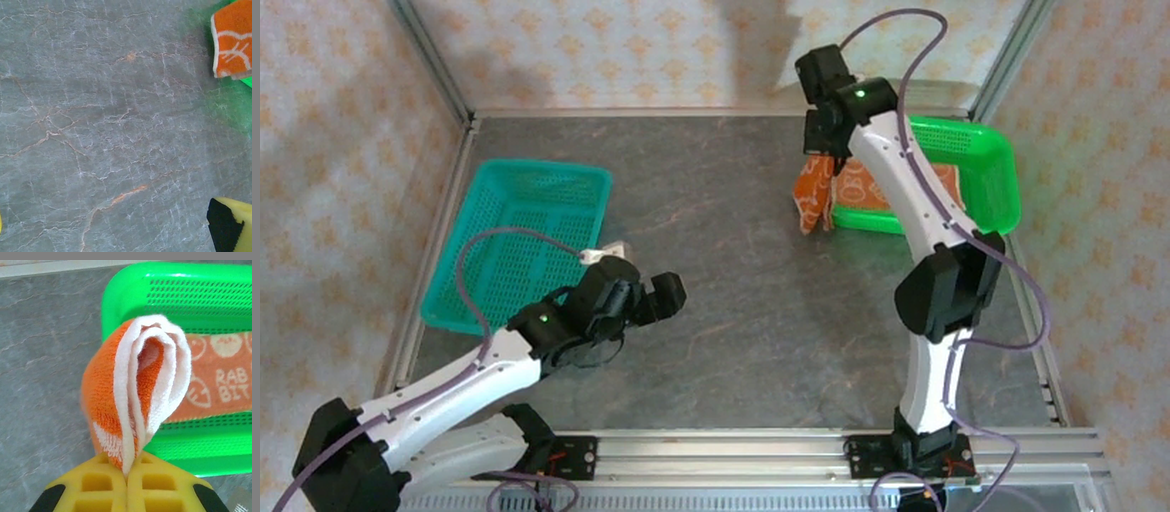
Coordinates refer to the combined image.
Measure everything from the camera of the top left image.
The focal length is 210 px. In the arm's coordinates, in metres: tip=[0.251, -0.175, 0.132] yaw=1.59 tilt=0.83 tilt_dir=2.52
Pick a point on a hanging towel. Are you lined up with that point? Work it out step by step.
Hanging towel: at (242, 38)
Going straight down, the gripper lands at: (33, 189)
Offset right in the image ~ 0.300 m
Offset up in the image ~ 0.218 m
Image right, in the arm's axes = (cos(yaw), sin(yaw)) = (cos(1.59), sin(1.59)) = (-0.019, 1.000)
Image up, in the arm's axes = (-sin(yaw), cos(yaw)) = (-1.000, -0.019)
Move = offset right * image right + offset up * image up = 0.300 * (-0.019, 1.000) + 0.218 * (-1.000, -0.019) = (-0.224, 0.296) m
Goal = tip + move = (0.251, -0.175) + (-0.224, 0.296) = (0.027, 0.121) m
Length of the move = sqrt((-0.224)**2 + 0.296**2) = 0.371 m
Lined up (within 0.02 m)? 0.371 >= 0.02, so no
